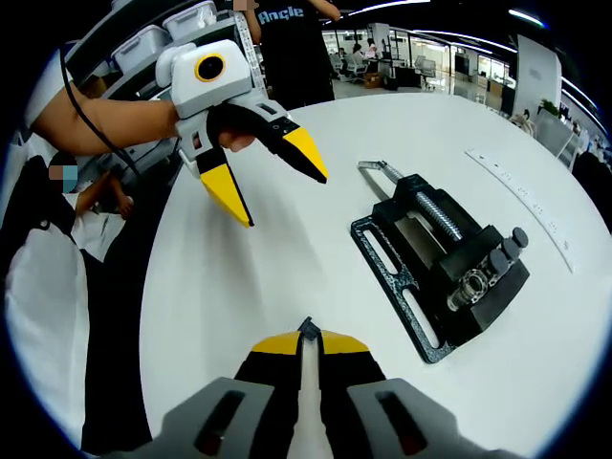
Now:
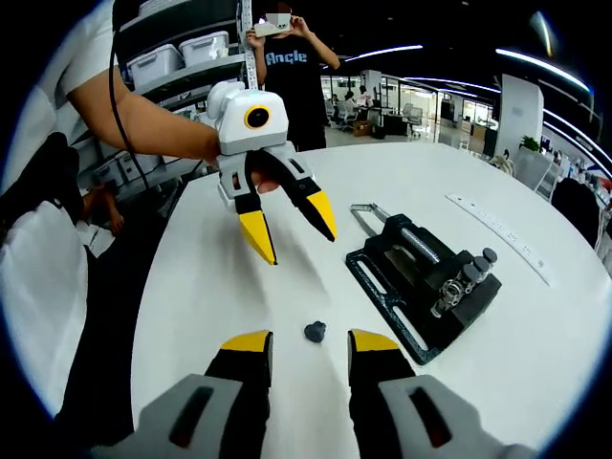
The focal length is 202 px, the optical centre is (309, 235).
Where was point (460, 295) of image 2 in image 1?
[483, 290]
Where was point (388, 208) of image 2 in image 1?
[400, 168]
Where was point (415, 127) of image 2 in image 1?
[429, 79]
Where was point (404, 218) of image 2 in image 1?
[420, 180]
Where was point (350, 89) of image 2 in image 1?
[357, 42]
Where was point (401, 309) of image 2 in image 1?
[412, 294]
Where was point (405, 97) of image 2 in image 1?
[417, 49]
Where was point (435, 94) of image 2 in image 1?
[448, 47]
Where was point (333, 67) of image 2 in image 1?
[334, 19]
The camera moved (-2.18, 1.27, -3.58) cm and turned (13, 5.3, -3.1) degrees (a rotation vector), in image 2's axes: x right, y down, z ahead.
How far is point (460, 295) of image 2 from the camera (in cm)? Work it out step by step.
Match in image 1: (483, 290)
Lens distortion: too large to triangulate
Estimated depth ≈ 12.5 cm
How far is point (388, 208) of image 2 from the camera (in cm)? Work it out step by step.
Match in image 1: (400, 168)
Lens distortion: too large to triangulate
Estimated depth ≈ 32.5 cm
